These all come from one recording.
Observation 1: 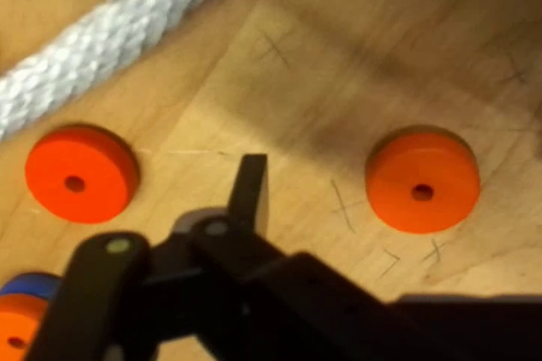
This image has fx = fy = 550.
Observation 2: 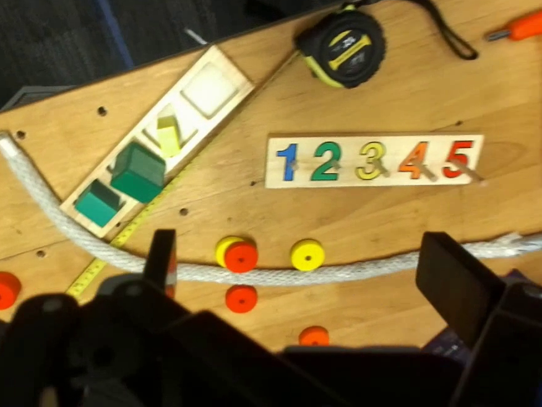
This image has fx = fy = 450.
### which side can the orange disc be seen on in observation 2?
left

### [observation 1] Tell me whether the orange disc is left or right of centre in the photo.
right

